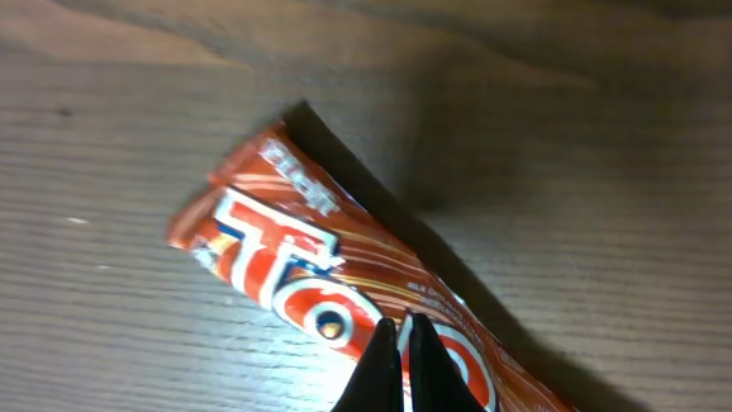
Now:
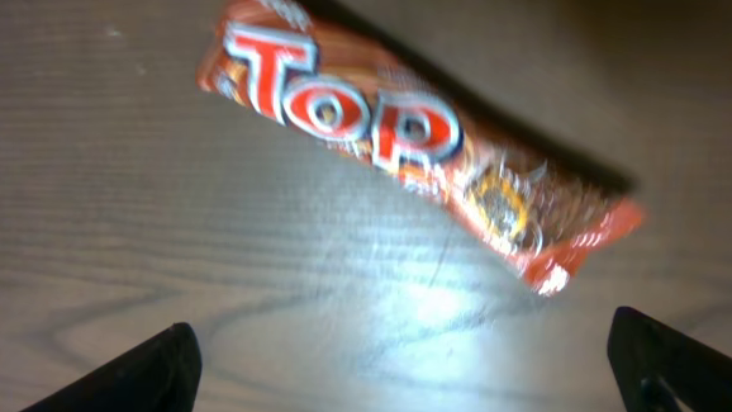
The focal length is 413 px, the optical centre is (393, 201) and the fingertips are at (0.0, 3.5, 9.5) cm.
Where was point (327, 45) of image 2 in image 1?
[350, 238]
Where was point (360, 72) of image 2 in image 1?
[385, 283]
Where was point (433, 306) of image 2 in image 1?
out of view
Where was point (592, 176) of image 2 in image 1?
out of view
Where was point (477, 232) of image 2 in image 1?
out of view
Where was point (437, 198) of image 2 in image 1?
out of view
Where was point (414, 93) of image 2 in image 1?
[450, 323]
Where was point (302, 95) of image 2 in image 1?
[303, 296]
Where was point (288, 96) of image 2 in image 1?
[284, 291]
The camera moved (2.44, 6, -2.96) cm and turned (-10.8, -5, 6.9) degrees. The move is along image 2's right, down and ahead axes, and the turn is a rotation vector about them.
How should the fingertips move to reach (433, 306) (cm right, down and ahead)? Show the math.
Same point in image 1: out of view, so can't triangulate
Depth by eye: about 20.1 cm
Right of the camera = (x - centre x) * depth / focal length = (433 - 393) * 20.1 / 413 = 1.9 cm
Down from the camera = (y - centre y) * depth / focal length = (306 - 201) * 20.1 / 413 = 5.1 cm
From the fingertips = (right, down, depth) - fingertips = (1.9, 5.1, 20.1) - (0.0, 3.5, 9.5) = (1.9, 1.6, 10.6) cm
Between the fingers? no
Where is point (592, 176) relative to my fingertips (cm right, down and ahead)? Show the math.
Same point in image 1: out of view, so can't triangulate
Depth by eye: about 16.9 cm
Right of the camera = (x - centre x) * depth / focal length = (592 - 393) * 16.9 / 413 = 8.1 cm
Down from the camera = (y - centre y) * depth / focal length = (176 - 201) * 16.9 / 413 = -1.0 cm
From the fingertips = (right, down, depth) - fingertips = (8.1, -1.0, 16.9) - (0.0, 3.5, 9.5) = (8.1, -4.5, 7.4) cm
Between the fingers? no
